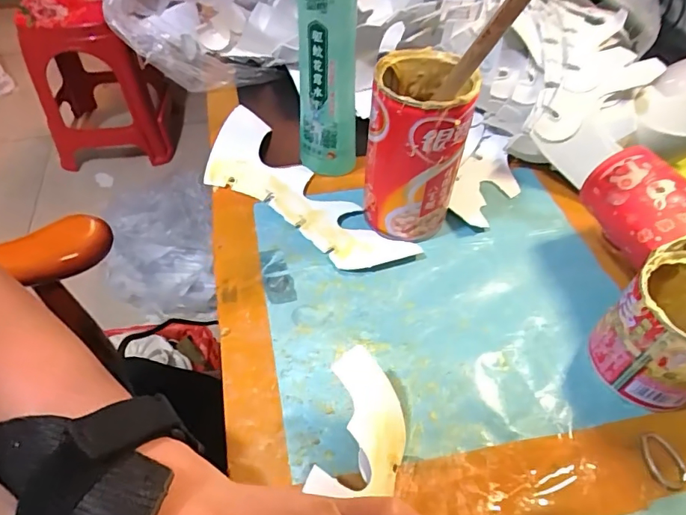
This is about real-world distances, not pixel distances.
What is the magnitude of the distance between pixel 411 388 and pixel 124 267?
1037 mm

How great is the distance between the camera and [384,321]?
319 mm

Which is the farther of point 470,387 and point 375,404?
point 470,387

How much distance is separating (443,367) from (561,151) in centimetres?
20.2

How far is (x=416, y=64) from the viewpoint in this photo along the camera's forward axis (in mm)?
306

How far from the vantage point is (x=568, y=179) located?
39.7cm

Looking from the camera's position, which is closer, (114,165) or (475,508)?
(475,508)

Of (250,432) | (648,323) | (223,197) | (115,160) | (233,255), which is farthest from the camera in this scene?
(115,160)

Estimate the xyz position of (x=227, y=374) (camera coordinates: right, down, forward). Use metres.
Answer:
(-0.070, 0.072, 0.293)

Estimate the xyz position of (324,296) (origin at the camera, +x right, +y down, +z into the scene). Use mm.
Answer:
(-13, 27, 332)

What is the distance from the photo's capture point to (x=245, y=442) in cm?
26.9

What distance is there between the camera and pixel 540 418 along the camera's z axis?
10.88 inches

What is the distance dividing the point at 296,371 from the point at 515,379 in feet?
0.44

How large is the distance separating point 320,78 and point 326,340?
0.18 metres

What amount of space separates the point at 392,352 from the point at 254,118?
10.41 inches

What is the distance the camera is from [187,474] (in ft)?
0.67

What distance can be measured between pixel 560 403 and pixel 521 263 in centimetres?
10.3

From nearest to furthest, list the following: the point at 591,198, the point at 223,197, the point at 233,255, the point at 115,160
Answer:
the point at 591,198
the point at 233,255
the point at 223,197
the point at 115,160

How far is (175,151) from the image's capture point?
1.52 meters

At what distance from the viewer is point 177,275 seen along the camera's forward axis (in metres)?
1.13

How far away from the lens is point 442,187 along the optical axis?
0.32 m

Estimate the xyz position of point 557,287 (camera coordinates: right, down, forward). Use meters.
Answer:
(0.150, 0.021, 0.333)

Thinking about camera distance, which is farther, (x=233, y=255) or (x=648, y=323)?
(x=233, y=255)
